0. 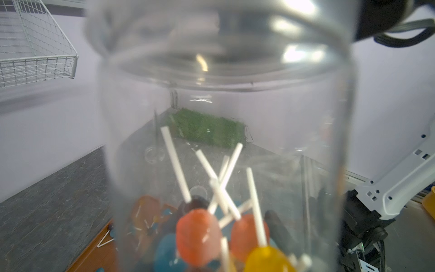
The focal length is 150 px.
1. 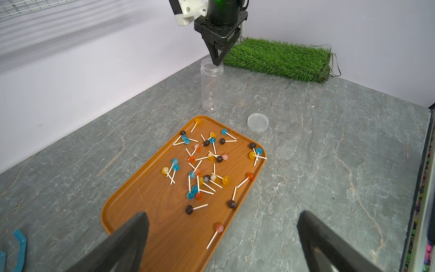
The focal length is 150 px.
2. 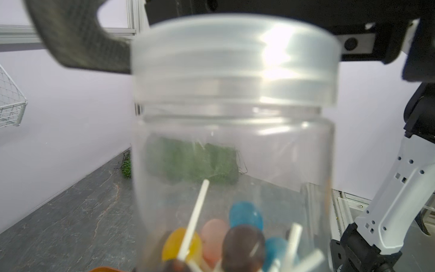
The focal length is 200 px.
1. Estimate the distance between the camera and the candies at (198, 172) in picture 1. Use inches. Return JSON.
{"result_in": 12.9}
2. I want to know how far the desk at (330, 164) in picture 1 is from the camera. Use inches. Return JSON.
{"result_in": 13.0}
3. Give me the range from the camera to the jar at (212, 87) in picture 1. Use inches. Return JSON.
{"result_in": 15.3}
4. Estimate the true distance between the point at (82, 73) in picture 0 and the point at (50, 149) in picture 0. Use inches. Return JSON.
{"result_in": 8.6}
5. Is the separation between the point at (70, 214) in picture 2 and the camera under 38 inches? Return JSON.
{"result": true}
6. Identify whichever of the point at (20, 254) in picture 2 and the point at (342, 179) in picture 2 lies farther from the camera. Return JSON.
{"result": "point at (342, 179) in picture 2"}
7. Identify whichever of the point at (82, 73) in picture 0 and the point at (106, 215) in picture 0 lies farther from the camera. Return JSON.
{"result": "point at (82, 73) in picture 0"}
